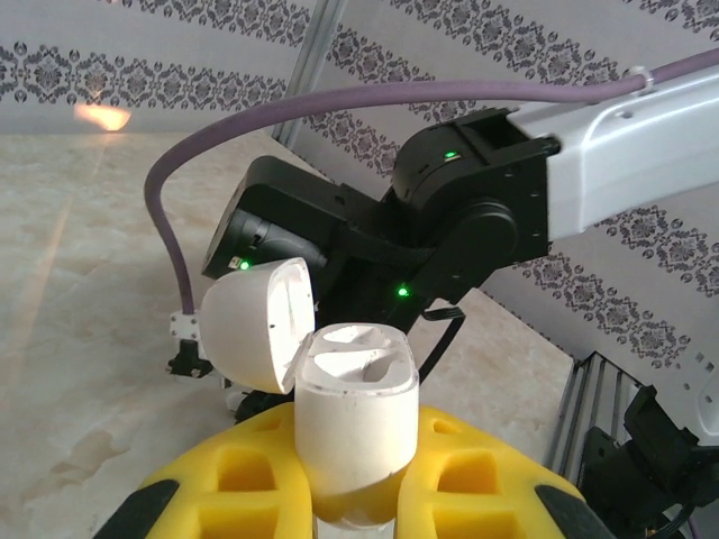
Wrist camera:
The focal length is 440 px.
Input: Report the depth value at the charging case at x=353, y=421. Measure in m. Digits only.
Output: 0.065
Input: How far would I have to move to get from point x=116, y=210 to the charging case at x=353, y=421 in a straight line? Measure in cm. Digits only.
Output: 52.3
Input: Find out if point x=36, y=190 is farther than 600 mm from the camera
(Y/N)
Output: N
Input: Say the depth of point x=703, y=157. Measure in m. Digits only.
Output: 0.207
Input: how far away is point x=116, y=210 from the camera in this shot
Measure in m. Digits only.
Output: 0.503
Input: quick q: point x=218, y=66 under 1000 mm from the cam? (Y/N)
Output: Y
